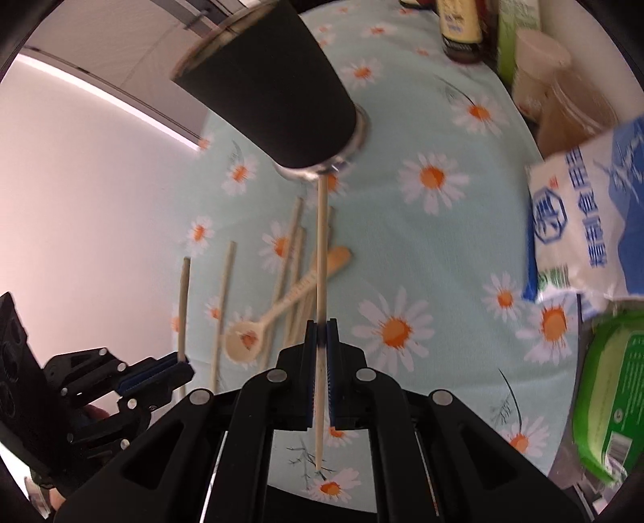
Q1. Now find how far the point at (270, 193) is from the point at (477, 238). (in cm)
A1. Around 21.5 cm, point to point.

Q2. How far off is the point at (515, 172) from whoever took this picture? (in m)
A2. The depth is 0.152 m.

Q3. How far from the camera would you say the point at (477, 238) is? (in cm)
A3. The point at (477, 238) sits about 16.4 cm away.

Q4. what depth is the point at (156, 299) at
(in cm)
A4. Close to 126.6 cm.

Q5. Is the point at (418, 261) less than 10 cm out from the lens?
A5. nope

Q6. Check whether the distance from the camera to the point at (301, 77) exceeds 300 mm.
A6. nope

